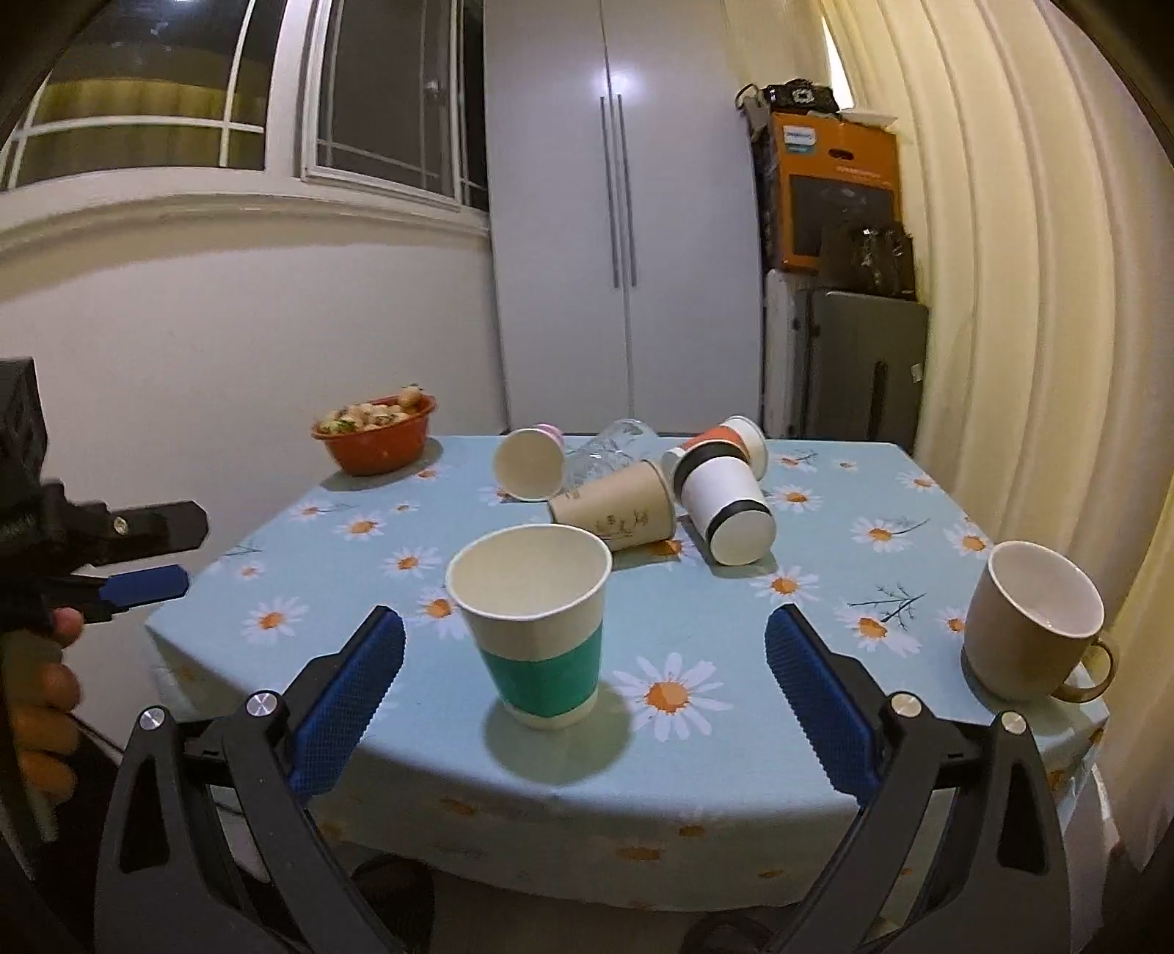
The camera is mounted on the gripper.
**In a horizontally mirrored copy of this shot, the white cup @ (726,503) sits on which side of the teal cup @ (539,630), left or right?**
left

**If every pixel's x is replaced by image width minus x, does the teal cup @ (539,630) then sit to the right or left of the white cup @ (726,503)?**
right

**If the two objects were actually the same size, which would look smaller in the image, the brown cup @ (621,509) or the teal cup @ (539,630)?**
the brown cup

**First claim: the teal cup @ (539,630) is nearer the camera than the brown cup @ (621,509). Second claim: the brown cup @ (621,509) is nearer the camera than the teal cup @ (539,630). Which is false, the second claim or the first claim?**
the second claim

